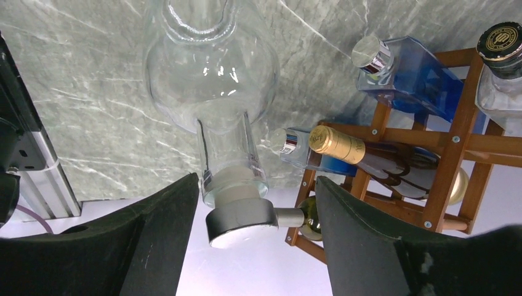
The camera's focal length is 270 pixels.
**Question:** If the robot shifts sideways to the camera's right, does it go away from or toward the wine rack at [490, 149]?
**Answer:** toward

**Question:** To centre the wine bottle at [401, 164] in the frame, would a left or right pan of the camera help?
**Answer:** right

